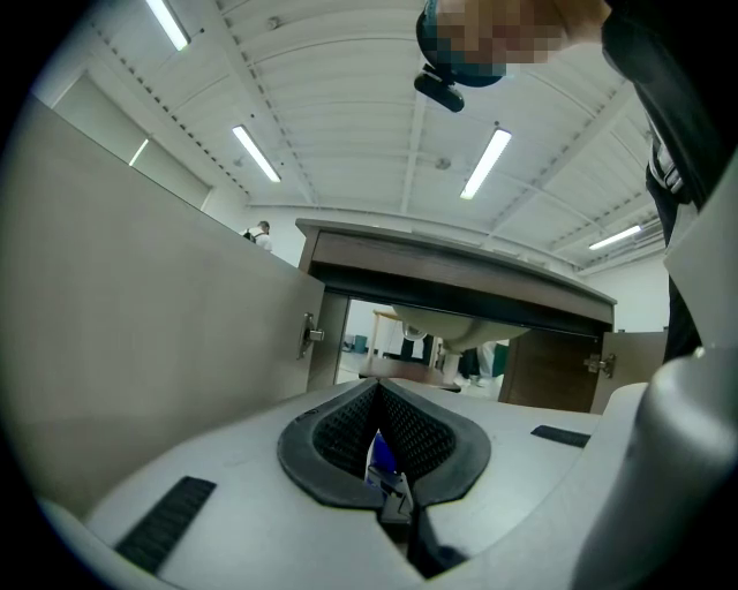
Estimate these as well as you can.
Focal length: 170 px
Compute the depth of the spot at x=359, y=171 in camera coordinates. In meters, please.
2.47 m.

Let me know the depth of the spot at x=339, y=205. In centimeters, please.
331 cm.

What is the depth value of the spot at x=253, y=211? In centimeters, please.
356 cm.

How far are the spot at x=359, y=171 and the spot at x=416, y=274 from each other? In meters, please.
3.00 m.

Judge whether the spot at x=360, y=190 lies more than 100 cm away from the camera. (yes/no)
Yes.

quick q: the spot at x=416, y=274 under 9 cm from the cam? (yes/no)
No.

